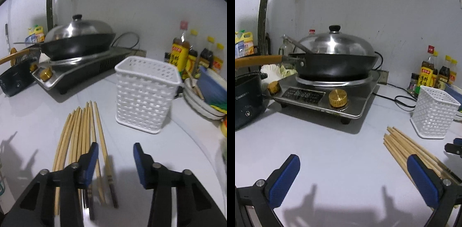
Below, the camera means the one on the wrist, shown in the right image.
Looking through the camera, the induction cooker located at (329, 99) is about 26.5 centimeters away.
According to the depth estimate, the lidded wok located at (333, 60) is 29.5 centimeters from the camera.
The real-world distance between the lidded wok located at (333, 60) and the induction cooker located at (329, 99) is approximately 10.8 centimeters.
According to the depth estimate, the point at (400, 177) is 20.0 centimeters from the camera.
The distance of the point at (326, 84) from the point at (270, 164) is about 24.8 centimeters.
